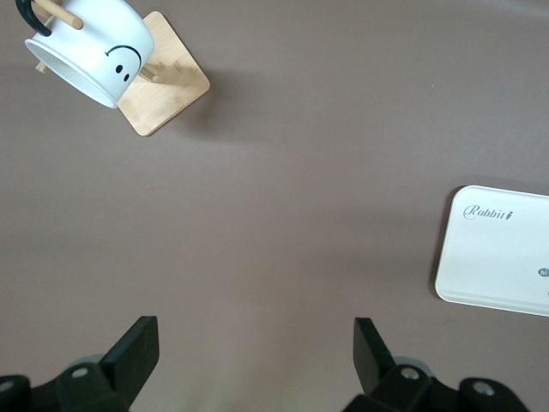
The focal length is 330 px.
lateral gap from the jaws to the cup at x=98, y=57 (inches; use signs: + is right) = -6.3
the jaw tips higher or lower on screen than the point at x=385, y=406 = higher
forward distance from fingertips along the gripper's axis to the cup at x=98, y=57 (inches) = 6.6
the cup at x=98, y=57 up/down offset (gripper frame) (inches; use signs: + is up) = 7.6
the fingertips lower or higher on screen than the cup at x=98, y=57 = lower
